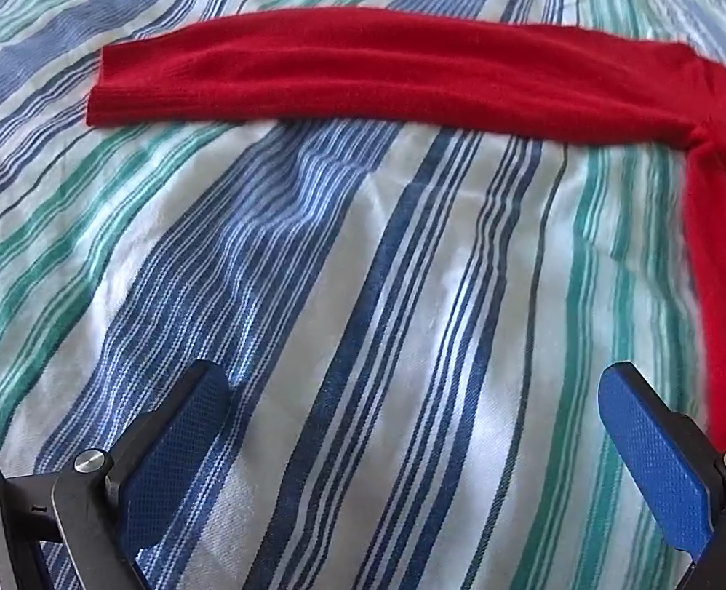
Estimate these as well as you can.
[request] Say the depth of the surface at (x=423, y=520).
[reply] 0.115 metres
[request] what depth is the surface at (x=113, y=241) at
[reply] 0.141 metres
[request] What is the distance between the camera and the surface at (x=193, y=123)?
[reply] 0.172 metres
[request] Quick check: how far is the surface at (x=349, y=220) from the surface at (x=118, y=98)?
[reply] 0.119 metres
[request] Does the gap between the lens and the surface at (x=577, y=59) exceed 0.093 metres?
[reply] yes
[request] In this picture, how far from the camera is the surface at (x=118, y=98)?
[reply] 0.165 metres
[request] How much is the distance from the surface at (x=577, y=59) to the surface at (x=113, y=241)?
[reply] 0.269 metres
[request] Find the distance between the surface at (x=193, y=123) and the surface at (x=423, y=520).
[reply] 0.170 metres
